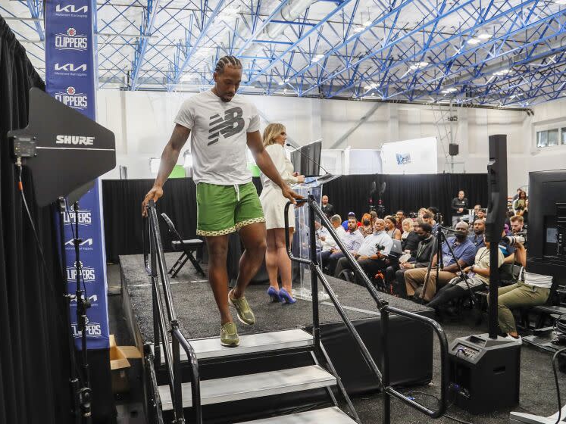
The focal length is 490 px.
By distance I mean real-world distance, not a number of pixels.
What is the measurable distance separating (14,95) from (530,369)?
422 cm

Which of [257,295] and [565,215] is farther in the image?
[257,295]

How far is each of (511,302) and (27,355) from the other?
4196 mm

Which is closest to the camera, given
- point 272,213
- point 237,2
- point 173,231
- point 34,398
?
point 34,398

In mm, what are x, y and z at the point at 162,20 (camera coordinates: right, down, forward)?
(-2710, -4301, 10863)

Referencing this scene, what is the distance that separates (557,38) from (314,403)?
45.0 ft

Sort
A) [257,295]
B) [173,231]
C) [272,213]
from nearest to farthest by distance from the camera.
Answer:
[272,213] → [257,295] → [173,231]

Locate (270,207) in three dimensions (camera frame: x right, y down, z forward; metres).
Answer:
(-0.10, -0.03, 3.67)

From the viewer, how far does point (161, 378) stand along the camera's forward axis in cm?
280

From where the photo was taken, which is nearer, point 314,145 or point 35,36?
point 314,145

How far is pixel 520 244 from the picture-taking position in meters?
5.58

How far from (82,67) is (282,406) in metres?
2.51

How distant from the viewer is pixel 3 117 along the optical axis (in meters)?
2.12

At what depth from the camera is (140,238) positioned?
11.6 m

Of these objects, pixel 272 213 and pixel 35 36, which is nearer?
pixel 272 213

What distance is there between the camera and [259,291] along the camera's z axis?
186 inches

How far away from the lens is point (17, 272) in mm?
2084

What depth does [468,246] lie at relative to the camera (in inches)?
222

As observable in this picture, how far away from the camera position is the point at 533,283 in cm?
481

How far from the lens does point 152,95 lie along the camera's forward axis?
47.5 ft

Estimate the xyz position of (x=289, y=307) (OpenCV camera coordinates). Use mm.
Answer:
(48, 770, 3934)

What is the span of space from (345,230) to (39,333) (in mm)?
7184

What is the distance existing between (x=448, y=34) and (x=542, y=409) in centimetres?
1113
